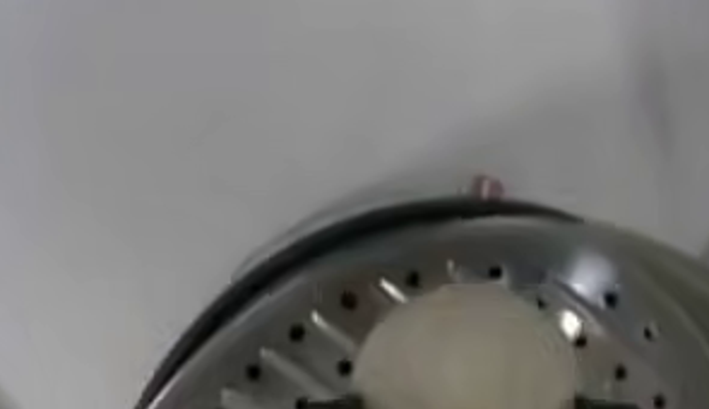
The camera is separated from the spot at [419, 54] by 0.471 m.
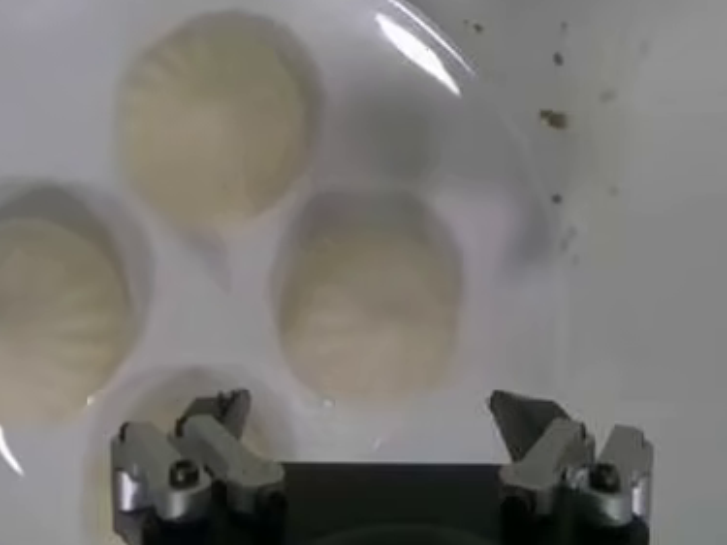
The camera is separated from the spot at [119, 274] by 0.269 m.
